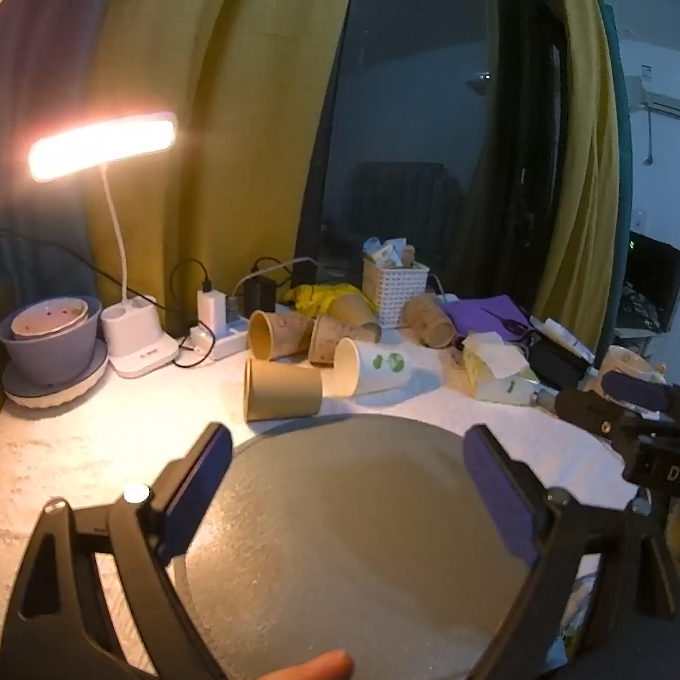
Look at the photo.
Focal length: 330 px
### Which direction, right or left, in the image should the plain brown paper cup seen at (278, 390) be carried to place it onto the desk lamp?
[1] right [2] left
[2] left

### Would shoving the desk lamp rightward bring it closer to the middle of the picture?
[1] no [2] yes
[2] yes

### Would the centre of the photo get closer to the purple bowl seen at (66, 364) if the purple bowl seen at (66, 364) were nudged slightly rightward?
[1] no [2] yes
[2] yes

